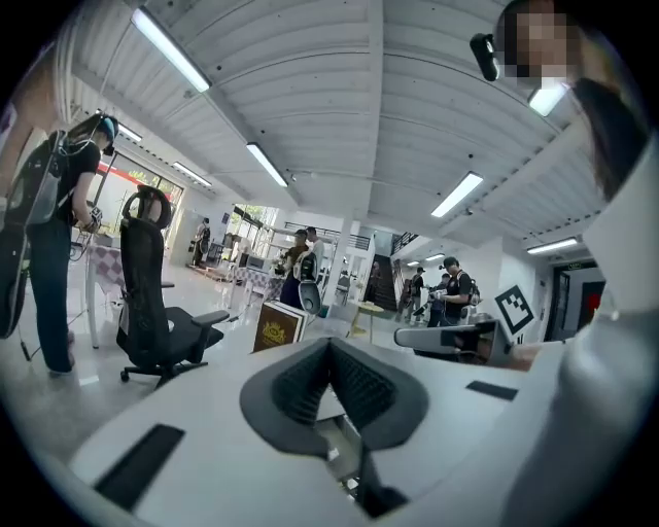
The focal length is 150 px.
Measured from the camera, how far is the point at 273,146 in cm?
220.8

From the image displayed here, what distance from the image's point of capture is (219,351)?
128.1cm

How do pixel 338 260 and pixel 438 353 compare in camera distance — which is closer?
pixel 438 353

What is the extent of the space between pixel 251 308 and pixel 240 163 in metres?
3.066

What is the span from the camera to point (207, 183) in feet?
10.678

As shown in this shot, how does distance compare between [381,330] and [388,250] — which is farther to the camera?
[388,250]

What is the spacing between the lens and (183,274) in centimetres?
327.8

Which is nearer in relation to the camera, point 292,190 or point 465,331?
point 465,331

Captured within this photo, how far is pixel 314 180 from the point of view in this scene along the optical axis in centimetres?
302.3

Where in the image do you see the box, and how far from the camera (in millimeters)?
[273,330], 492 millimeters

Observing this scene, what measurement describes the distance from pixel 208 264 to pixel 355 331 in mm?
4979

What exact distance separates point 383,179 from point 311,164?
133.1cm

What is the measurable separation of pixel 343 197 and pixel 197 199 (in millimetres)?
4450

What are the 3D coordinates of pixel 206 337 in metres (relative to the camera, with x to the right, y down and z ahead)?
(-0.634, 0.392, 0.644)

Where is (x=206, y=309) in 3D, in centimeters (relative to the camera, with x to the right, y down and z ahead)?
(-196.1, 76.2, 208.4)

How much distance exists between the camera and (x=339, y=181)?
9.387ft

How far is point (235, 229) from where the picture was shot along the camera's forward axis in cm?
435.1

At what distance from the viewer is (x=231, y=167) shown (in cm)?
294.4
